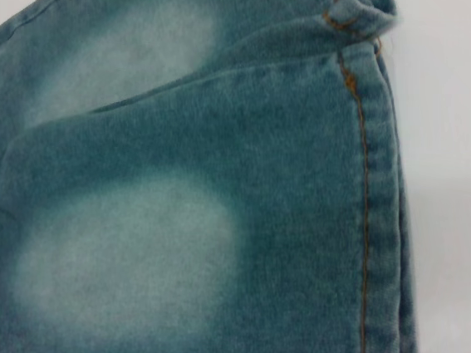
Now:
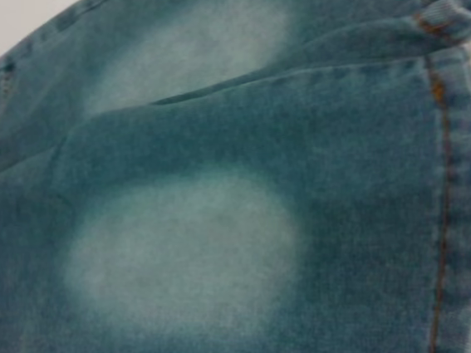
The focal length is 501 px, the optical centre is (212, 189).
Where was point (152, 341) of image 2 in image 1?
[103, 348]
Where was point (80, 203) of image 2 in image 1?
[25, 217]
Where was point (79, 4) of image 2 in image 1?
[15, 18]
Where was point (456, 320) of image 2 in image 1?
[382, 299]
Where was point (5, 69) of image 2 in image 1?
out of view
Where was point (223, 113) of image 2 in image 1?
[158, 117]
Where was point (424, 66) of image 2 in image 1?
[337, 61]
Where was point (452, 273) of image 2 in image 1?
[376, 254]
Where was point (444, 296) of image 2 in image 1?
[369, 277]
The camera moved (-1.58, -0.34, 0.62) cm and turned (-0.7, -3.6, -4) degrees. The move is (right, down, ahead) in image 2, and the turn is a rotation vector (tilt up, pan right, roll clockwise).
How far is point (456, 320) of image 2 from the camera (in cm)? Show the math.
In image 1: (382, 299)
Lens distortion: small
With the camera's turn undone = (382, 299) rotated by (0.7, 3.6, 4) degrees = (409, 308)
Shift in x = 409 - 456 = -47 px
Pixels from centre = 409 - 212 = 197 px
Depth = (focal length * move right - pixels from centre * move ahead) / shift = (501 * (-1.58) - 197 * 0.62) / (-47) = (-791.58 - 122.14) / (-47) = -913.72 / (-47) = 19.4 cm
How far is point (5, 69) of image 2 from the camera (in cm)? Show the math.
In image 1: out of view, so can't triangulate
Depth ~ 47.6 cm
